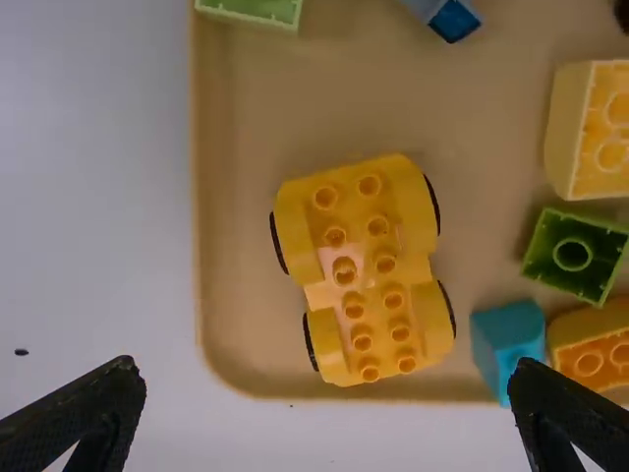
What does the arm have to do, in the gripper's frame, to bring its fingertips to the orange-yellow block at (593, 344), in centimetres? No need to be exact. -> Right by 12 centimetres, down by 5 centimetres and forward by 6 centimetres
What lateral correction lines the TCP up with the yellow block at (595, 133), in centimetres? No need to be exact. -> Right by 10 centimetres
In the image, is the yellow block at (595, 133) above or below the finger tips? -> Above
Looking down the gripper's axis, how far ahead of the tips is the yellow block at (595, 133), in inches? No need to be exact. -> 3 inches
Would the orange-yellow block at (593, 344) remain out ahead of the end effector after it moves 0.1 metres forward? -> Nope
